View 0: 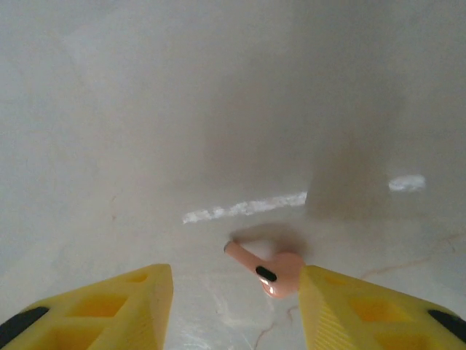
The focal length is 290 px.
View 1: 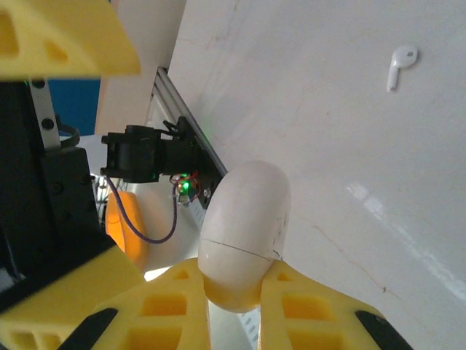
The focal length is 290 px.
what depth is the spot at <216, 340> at 44.8 centimeters
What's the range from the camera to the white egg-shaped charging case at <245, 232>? 7.5 centimeters
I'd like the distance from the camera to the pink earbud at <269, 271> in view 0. 10.4 centimeters
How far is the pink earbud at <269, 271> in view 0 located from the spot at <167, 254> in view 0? 5.4 centimeters
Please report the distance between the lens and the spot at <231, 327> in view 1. 41.4 centimeters
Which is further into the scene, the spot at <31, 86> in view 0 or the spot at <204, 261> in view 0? the spot at <204, 261> in view 0
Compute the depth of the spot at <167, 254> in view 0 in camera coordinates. 13.5 centimeters
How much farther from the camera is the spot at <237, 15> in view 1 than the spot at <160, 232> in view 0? 28.3 centimeters
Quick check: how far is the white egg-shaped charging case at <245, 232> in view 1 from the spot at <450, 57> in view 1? 21.0 centimeters
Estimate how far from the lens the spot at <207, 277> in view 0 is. 13.7 centimeters
